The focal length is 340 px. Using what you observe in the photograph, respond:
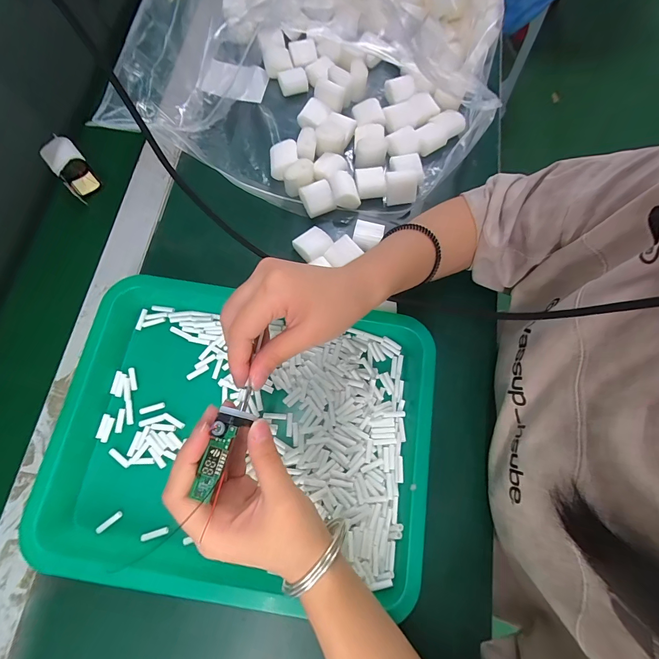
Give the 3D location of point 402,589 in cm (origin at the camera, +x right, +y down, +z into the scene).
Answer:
(5.9, 20.9, 26.9)

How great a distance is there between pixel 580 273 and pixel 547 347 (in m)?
0.06

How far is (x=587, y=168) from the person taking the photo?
0.25 metres

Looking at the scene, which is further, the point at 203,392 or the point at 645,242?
the point at 203,392

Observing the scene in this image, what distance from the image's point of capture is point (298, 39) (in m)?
0.45

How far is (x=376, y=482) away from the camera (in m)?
0.31

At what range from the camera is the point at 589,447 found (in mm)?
217

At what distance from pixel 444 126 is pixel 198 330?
1.288 ft

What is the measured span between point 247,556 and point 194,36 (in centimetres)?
58.2

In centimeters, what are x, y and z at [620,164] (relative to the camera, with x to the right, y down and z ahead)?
(20.2, -11.5, 23.3)

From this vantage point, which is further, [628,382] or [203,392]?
[203,392]

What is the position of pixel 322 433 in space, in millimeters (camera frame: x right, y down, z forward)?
(-6, 100, 320)

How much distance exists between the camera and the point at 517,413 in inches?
11.09

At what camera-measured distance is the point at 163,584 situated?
26.6cm

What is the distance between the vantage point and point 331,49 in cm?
43.0

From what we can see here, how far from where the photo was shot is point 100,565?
0.898ft

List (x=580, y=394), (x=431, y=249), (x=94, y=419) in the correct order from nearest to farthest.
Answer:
(x=580, y=394) → (x=431, y=249) → (x=94, y=419)

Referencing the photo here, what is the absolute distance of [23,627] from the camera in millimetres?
283

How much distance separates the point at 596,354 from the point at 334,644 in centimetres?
25.6

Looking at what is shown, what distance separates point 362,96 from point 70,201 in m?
0.39

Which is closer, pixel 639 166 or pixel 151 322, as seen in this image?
pixel 639 166

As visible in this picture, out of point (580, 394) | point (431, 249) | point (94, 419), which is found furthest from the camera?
point (94, 419)

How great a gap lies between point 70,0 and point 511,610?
4.919 feet
